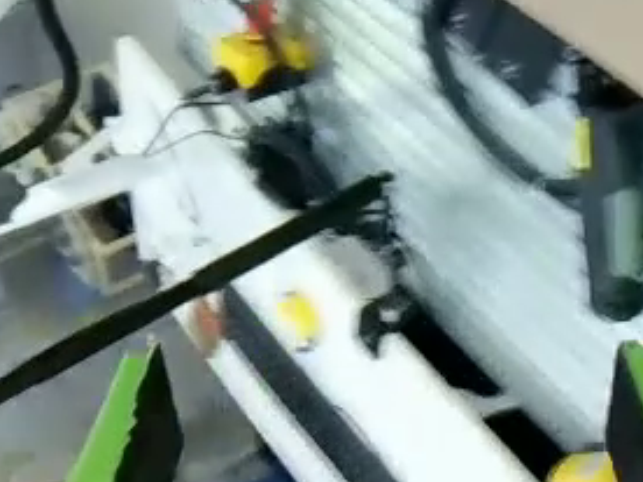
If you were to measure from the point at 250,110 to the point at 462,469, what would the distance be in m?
0.48

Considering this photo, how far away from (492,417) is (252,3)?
20.47 inches

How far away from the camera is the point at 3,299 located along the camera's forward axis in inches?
147.23

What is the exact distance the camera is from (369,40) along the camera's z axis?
0.83m

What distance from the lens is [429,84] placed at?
0.78m

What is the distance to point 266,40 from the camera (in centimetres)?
91.8

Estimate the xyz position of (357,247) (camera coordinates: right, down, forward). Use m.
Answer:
(0.042, 0.009, 0.991)

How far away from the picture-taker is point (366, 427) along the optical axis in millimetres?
1046

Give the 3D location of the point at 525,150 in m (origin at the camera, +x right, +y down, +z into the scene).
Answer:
(0.175, -0.077, 0.711)

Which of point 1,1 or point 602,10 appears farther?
point 1,1

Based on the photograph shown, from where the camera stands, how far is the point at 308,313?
107.5 centimetres

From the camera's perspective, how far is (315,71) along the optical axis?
0.94 meters

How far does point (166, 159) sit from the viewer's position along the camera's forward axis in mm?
1190

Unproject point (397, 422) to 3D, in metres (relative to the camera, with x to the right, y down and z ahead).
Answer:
(0.085, 0.211, 0.960)

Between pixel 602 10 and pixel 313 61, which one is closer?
pixel 602 10

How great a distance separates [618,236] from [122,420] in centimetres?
53.8

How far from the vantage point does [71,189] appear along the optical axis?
1013 millimetres

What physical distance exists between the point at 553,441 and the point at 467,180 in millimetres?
293

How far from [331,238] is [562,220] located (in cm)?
36.7

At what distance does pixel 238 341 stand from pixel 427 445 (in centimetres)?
51.2
